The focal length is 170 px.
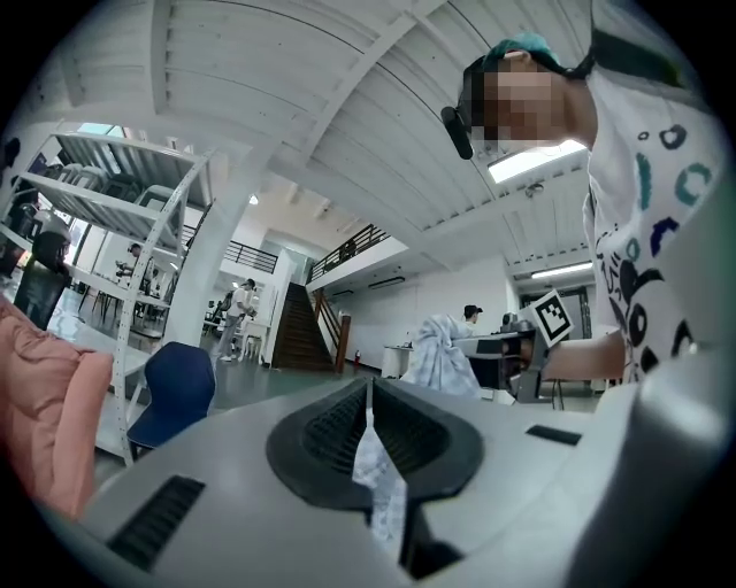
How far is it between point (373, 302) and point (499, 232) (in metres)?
3.644

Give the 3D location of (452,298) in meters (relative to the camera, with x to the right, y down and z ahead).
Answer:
(1.695, 0.087, 3.282)

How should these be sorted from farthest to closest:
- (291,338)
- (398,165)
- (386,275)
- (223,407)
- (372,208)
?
(386,275), (291,338), (372,208), (398,165), (223,407)

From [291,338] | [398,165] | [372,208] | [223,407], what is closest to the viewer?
[223,407]

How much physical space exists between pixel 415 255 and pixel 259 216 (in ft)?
21.888

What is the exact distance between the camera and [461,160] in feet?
4.664

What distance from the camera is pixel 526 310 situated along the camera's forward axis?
204 mm

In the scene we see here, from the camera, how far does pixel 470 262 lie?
10.323 ft

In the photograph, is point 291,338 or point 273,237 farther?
point 273,237

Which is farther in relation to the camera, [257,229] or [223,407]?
[257,229]

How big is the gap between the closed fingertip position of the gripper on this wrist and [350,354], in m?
5.577

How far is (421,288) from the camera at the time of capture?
3932 mm

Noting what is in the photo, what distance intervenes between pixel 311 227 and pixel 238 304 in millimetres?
5868

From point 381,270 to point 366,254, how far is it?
0.737 meters

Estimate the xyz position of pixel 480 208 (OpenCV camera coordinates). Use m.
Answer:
(1.490, -1.140, 1.939)

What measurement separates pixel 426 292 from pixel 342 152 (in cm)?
315.2

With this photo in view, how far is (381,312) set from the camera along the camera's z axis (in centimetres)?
474.6

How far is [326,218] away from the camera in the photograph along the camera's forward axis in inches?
296.46

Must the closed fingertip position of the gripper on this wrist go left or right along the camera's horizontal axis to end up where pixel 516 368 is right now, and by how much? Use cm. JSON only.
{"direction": "right", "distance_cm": 20.8}

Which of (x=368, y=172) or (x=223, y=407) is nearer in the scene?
(x=223, y=407)

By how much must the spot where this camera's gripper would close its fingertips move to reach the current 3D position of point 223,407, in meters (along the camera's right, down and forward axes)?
(-1.193, 0.881, 0.913)

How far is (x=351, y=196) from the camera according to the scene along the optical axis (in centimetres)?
194.4

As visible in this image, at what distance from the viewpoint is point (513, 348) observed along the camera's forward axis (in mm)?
193

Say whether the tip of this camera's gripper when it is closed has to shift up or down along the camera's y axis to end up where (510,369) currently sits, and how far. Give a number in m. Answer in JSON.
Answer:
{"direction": "down", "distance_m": 0.058}

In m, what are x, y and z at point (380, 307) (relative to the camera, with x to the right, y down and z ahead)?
(0.335, 0.380, 4.830)

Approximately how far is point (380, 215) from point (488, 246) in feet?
6.842

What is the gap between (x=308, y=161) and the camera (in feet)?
5.294
